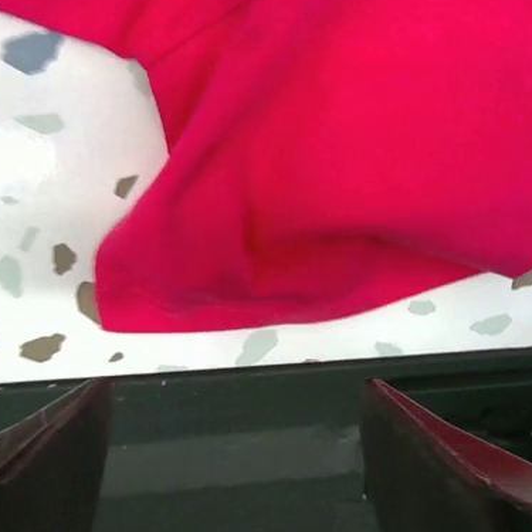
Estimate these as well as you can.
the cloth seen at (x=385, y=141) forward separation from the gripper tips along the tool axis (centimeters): 9
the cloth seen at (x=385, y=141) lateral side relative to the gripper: right
